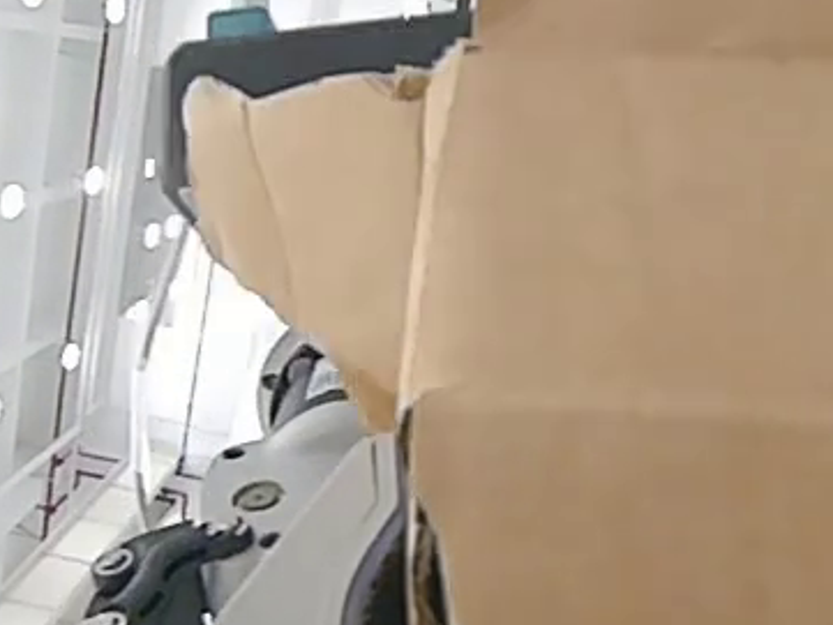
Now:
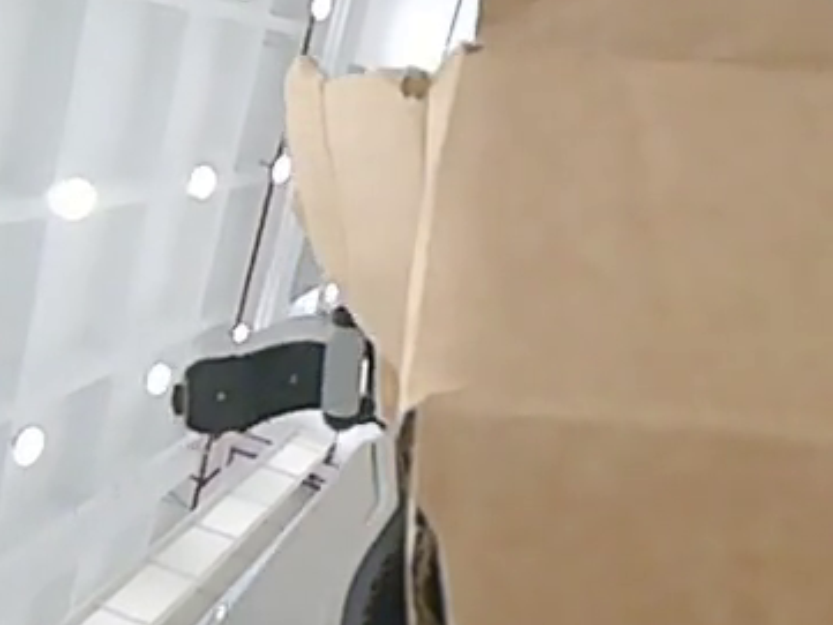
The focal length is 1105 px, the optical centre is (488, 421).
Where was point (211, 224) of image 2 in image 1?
[26, 244]
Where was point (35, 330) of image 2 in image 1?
out of view
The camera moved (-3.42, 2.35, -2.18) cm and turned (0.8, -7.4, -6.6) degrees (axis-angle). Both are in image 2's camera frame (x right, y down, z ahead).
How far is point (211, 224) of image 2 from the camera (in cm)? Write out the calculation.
Same point in image 1: (26, 244)
Lens distortion: small
With the camera's turn undone = (26, 244) rotated by (-0.8, 7.4, 6.6) degrees = (208, 225)
Disparity in x = 208 - 211 = -3 px, too small to triangulate
Estimated depth ~ 688.5 cm
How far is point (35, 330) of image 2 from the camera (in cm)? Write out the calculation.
Same point in image 1: out of view, so can't triangulate
Estimated depth ~ 575.1 cm
